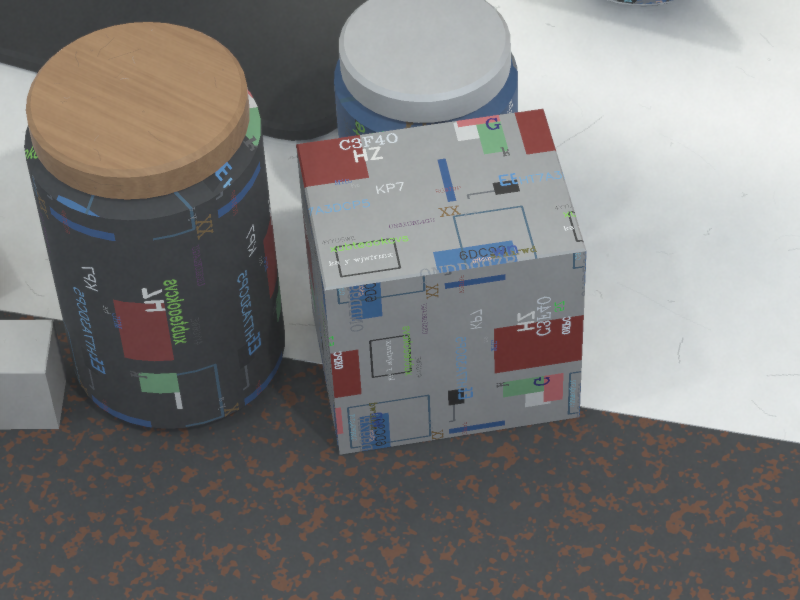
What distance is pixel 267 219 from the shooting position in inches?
33.29

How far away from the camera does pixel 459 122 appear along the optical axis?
0.856 metres

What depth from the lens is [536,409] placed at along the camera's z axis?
0.878 m

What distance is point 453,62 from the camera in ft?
2.835

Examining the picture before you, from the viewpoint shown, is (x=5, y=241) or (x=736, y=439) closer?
(x=736, y=439)

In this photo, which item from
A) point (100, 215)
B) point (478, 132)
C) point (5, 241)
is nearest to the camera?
point (100, 215)

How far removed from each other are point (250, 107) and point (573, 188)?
0.196 m

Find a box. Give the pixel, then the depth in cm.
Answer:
(444, 279), 81.1 cm

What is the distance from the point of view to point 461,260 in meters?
0.810

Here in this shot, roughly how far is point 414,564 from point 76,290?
0.533ft

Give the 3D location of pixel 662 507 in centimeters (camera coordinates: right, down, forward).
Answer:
(10.0, 7.9, 85.8)

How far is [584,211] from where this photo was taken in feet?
3.146

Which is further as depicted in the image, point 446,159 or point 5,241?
point 5,241

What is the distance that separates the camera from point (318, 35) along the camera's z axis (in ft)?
3.353

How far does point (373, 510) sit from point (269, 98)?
22.1cm

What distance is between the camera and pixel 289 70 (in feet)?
3.306

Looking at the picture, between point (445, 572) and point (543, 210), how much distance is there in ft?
0.460

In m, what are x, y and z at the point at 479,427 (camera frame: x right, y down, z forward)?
(0.031, 0.050, 0.880)
